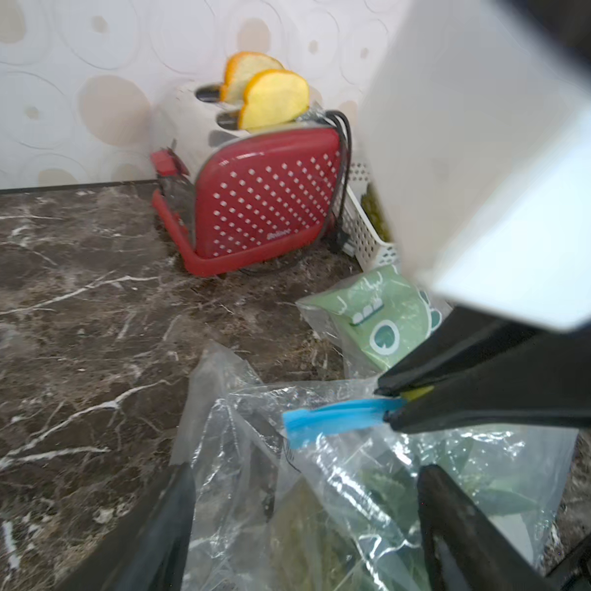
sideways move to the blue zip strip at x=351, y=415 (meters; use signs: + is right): 0.02
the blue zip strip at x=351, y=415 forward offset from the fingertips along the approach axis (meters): 0.03
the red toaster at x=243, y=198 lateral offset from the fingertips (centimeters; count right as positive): -8
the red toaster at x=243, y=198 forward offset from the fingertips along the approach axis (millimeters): 369
